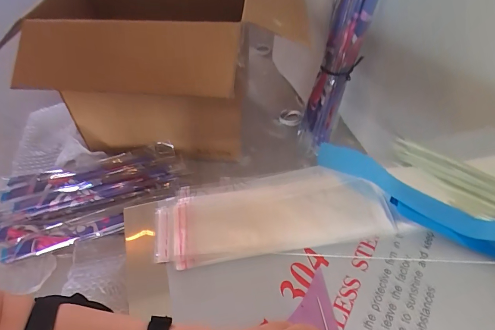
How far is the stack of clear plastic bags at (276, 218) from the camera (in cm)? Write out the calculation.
Edge pixels: (155, 234), (383, 196)
True span: about 37.0 cm
Span in pixels = sqrt((383 - 155)^2 + (234 - 196)^2) = 231 px
Focal length: about 320 px
Depth = focal length * true span / span in pixels = 320 * 37.0 / 231 = 51.3 cm
